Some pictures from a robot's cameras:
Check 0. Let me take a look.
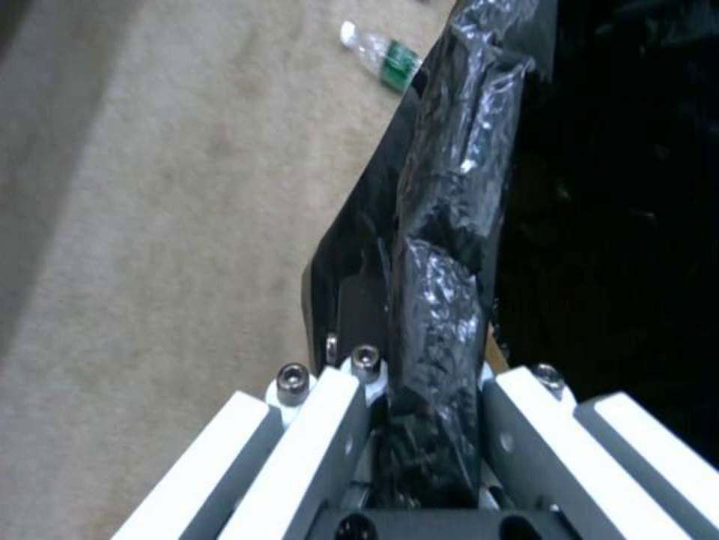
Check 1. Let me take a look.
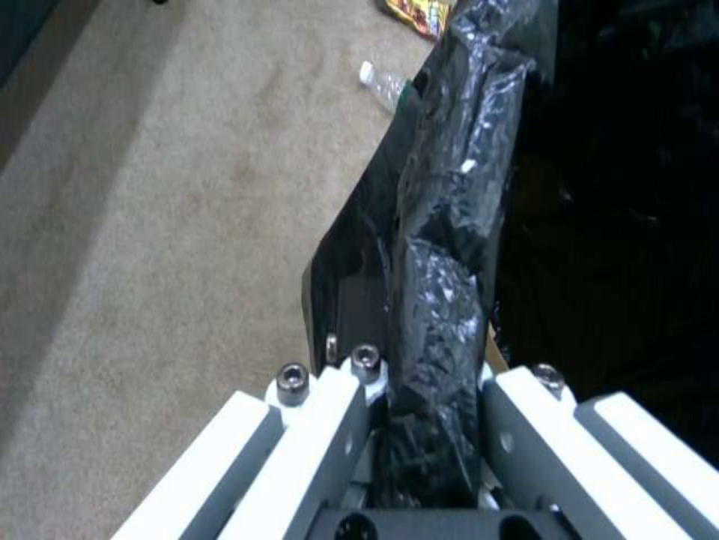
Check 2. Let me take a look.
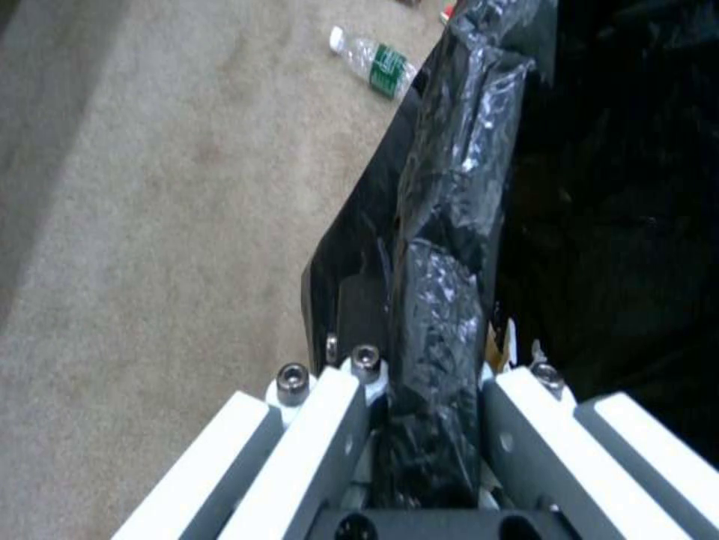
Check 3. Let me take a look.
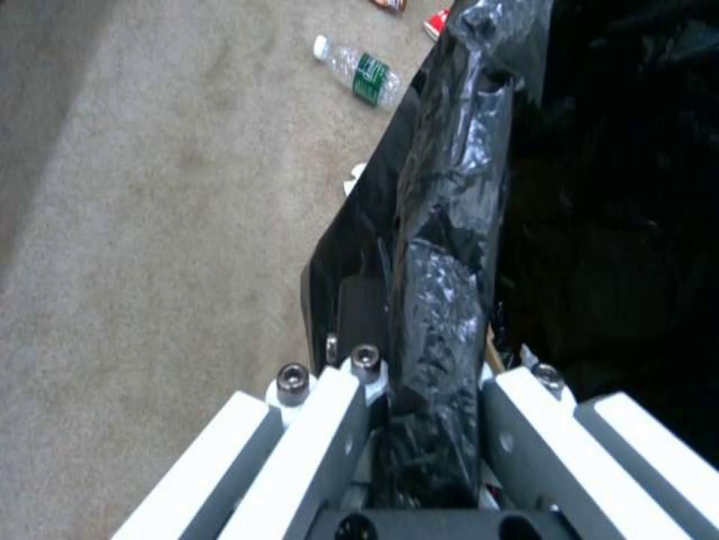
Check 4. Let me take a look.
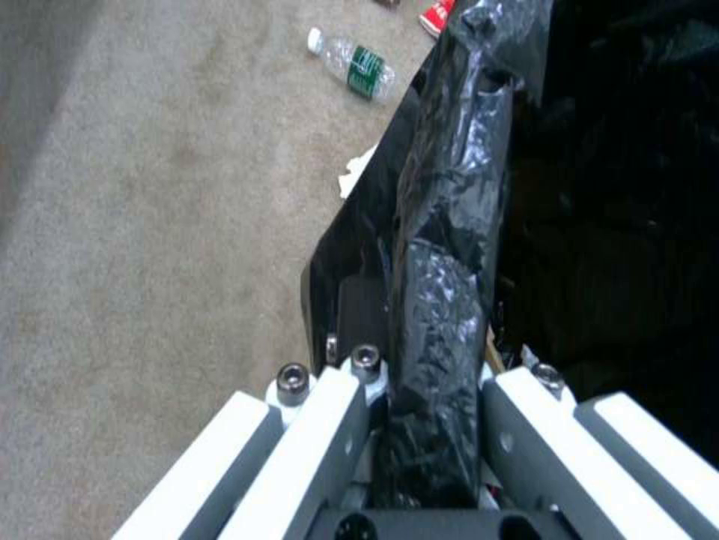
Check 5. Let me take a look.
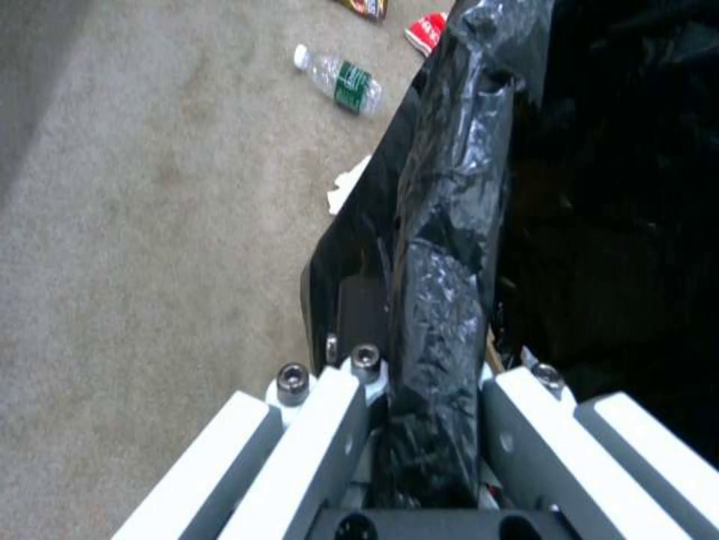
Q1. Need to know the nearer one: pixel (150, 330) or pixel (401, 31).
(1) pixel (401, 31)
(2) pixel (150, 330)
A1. (2) pixel (150, 330)

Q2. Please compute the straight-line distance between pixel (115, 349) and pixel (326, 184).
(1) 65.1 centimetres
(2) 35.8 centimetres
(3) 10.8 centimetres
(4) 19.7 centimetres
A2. (2) 35.8 centimetres

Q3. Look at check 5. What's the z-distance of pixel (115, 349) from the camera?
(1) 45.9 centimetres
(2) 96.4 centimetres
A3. (1) 45.9 centimetres

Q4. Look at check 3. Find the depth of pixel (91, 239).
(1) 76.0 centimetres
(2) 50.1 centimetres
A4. (2) 50.1 centimetres

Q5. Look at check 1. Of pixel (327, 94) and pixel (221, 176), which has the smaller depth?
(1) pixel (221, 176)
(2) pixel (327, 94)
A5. (1) pixel (221, 176)

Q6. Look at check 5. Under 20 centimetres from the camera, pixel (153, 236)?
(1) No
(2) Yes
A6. (1) No

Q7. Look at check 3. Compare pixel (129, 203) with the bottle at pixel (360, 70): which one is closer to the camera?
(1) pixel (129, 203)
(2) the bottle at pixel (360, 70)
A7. (1) pixel (129, 203)

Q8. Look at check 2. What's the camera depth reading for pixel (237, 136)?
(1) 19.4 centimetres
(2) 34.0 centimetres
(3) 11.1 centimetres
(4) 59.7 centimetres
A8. (4) 59.7 centimetres

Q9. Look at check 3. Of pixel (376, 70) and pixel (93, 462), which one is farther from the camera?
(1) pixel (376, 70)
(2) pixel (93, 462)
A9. (1) pixel (376, 70)

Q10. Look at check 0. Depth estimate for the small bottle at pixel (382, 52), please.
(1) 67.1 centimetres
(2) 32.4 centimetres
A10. (1) 67.1 centimetres

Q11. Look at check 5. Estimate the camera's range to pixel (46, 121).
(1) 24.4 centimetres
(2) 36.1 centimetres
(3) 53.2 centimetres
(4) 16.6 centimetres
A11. (3) 53.2 centimetres

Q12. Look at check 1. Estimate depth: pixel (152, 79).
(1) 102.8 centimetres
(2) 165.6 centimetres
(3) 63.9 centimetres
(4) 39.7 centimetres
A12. (3) 63.9 centimetres

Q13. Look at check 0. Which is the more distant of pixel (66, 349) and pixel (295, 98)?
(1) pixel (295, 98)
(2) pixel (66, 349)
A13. (1) pixel (295, 98)

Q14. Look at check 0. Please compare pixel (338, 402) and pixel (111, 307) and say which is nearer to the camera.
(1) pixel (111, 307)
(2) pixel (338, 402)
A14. (2) pixel (338, 402)

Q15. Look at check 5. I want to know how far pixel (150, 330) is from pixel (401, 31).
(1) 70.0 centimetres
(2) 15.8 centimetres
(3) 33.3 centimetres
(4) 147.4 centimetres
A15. (1) 70.0 centimetres

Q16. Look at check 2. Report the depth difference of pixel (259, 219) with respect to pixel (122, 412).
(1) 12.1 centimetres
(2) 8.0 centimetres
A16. (1) 12.1 centimetres

